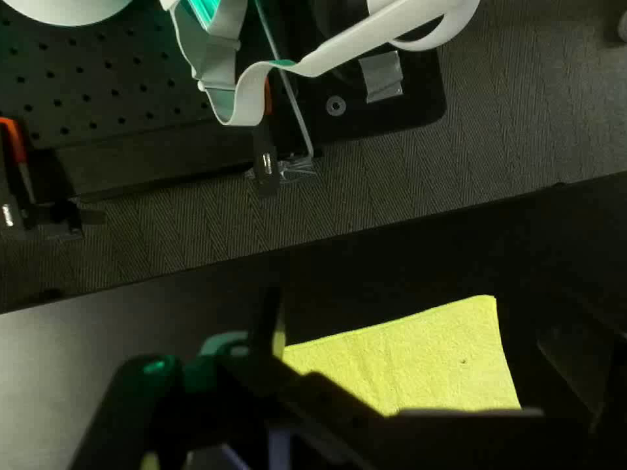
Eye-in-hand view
[request] how far behind the surface at (275, 113), depth-wise, is the surface at (547, 22)?
[reply] about 0.865m
[request] how far behind the surface at (493, 360), depth-wise, is the surface at (544, 102)?
[reply] about 0.724m
[request] how far behind the surface at (260, 43), depth-wise, is the surface at (488, 81)?
[reply] about 0.869m
